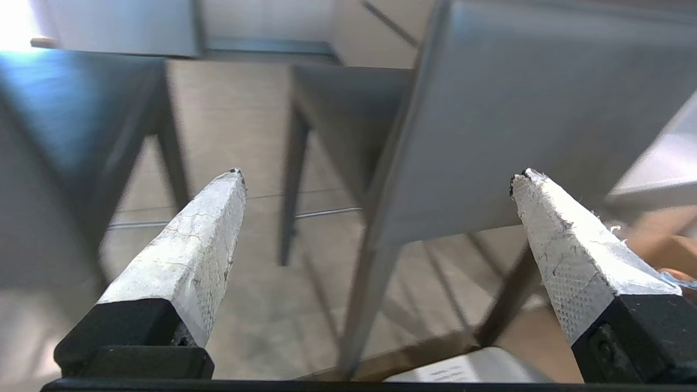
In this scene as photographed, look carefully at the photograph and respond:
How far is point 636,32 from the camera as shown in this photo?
308mm

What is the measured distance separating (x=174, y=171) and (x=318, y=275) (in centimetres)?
46.9

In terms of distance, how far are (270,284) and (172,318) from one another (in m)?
0.89

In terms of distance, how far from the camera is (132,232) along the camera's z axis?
970 millimetres

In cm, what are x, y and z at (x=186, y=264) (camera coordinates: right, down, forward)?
(-3.8, 1.5, 8.2)

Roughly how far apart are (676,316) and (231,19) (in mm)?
2099

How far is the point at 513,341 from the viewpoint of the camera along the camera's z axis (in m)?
0.93

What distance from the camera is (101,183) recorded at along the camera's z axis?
0.34 meters

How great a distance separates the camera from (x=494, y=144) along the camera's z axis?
34.1cm

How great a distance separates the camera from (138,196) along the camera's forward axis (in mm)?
1066

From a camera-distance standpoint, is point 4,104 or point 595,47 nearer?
point 4,104

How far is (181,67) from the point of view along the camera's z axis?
172.3 centimetres

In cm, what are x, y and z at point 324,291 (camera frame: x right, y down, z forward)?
(-6.6, 24.1, 94.3)

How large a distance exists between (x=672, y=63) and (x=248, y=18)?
1901mm

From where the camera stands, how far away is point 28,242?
9.79 inches

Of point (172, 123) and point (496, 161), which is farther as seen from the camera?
point (172, 123)

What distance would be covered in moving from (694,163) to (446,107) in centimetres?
99.0

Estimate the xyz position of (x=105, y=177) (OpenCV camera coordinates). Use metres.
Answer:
(-0.242, -0.024, 0.345)

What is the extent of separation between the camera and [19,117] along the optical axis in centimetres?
20.7

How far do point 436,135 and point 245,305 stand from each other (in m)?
0.73

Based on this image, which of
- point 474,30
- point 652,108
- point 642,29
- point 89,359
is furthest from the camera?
point 652,108

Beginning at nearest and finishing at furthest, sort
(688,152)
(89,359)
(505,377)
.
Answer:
(89,359) → (505,377) → (688,152)

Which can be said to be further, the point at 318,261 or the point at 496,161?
the point at 318,261
